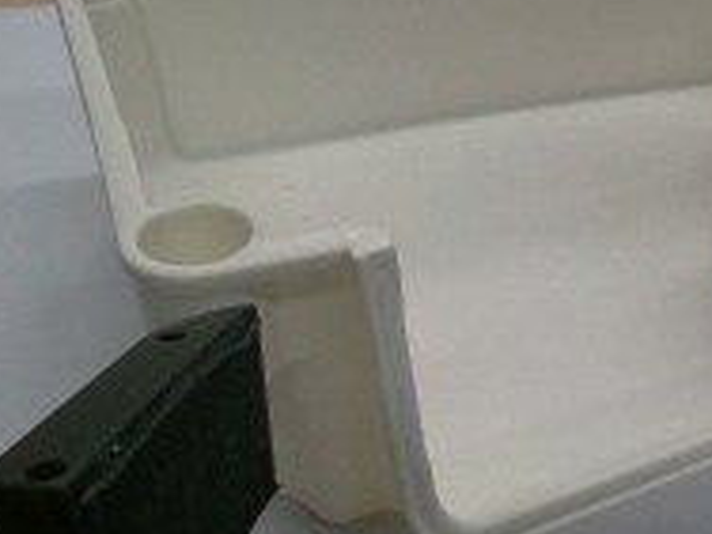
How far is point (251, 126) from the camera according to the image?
11.90 inches

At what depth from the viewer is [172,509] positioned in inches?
3.08

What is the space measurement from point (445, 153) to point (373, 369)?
0.618 feet

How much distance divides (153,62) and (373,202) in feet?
0.264

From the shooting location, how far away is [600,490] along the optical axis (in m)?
0.148

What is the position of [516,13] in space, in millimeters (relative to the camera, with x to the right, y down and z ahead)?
(61, -95, 312)

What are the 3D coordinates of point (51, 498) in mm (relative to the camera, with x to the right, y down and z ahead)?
(-22, 18, 67)

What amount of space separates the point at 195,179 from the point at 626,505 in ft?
0.587

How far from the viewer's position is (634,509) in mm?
176

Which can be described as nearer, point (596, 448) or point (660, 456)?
point (660, 456)

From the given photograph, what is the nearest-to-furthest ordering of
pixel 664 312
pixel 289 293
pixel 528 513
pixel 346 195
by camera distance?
pixel 289 293
pixel 528 513
pixel 664 312
pixel 346 195

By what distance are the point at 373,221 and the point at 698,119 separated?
150mm

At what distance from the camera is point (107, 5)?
0.262 metres

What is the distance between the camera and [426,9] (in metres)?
0.302

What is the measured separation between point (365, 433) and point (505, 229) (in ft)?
0.458

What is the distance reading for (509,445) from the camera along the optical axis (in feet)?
0.629

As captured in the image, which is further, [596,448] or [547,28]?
[547,28]

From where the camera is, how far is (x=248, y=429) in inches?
3.65

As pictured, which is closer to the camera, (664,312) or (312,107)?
(664,312)

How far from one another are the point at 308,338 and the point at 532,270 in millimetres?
135

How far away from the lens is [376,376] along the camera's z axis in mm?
126

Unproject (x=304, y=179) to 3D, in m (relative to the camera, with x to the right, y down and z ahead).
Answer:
(-0.016, -0.029, 0.291)

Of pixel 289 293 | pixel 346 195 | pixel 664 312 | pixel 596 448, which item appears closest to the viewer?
pixel 289 293
